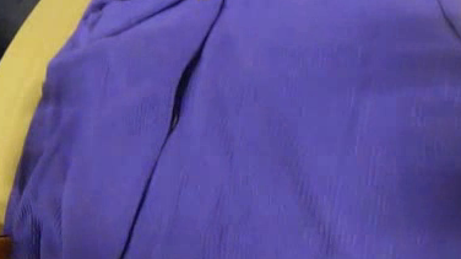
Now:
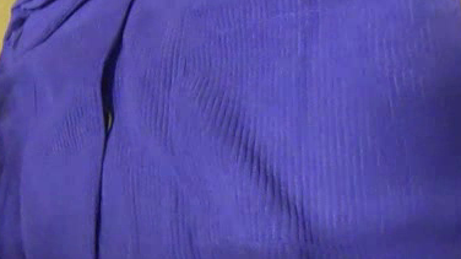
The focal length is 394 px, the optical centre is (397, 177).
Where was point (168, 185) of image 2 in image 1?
[216, 194]
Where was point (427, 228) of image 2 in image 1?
out of view
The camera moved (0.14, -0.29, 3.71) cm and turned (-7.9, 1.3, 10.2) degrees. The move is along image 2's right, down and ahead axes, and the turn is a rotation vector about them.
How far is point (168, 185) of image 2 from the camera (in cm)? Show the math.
In image 1: (216, 194)
Lens distortion: too large to triangulate
Depth: about 14.7 cm
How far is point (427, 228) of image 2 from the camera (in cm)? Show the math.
In image 1: out of view, so can't triangulate
Depth: about 13.2 cm
